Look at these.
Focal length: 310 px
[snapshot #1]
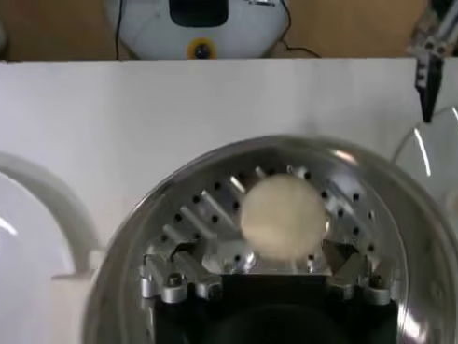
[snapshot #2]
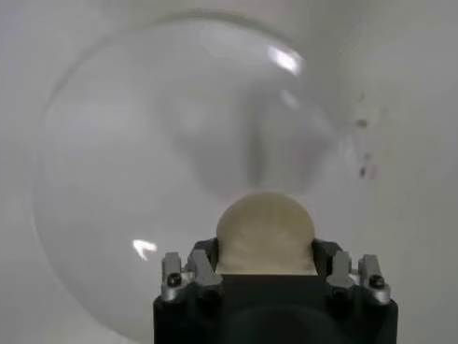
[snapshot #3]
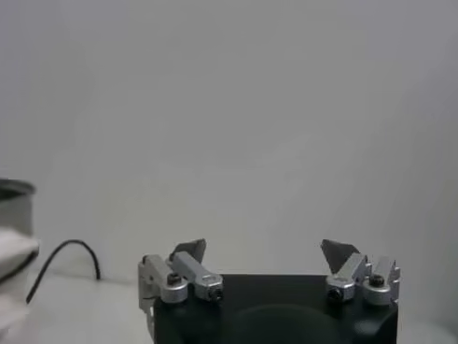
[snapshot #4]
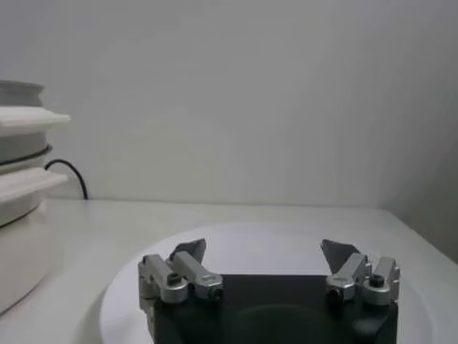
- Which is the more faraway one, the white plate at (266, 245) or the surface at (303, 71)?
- the surface at (303, 71)
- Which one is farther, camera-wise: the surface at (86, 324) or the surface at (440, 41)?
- the surface at (440, 41)
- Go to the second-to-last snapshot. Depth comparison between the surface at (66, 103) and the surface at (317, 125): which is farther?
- the surface at (66, 103)
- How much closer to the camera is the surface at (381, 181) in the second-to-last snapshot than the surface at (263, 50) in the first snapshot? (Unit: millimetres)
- 487 mm
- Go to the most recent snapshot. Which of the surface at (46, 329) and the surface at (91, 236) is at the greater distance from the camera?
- the surface at (91, 236)
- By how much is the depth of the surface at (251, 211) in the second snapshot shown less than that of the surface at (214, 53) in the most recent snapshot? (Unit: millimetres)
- 350 mm
